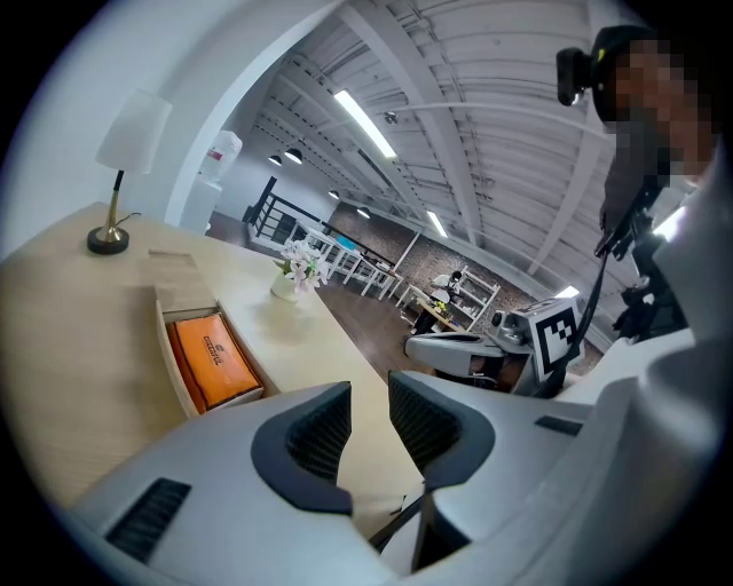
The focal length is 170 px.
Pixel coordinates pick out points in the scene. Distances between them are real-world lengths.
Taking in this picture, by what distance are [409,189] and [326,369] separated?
462.7cm

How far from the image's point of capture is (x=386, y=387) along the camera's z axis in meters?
0.470

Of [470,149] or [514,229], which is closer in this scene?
[470,149]

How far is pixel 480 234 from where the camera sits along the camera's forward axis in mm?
3777

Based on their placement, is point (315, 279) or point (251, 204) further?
point (251, 204)

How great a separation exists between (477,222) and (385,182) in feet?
8.300

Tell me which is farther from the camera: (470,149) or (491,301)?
(491,301)

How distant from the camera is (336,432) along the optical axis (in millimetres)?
85

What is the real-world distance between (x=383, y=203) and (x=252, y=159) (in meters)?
4.057

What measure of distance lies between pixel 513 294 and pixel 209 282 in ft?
17.915

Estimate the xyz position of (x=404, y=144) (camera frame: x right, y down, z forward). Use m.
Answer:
(0.633, -2.607, 2.514)

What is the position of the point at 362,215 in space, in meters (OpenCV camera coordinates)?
(-0.225, -2.428, 5.344)

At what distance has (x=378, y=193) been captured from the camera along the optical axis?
485.3 cm

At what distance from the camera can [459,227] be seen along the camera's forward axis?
4.244 meters

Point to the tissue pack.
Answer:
(215, 358)

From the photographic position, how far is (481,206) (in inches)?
116.96

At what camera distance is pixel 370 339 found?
2.351 metres

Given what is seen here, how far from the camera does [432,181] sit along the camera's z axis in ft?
10.437
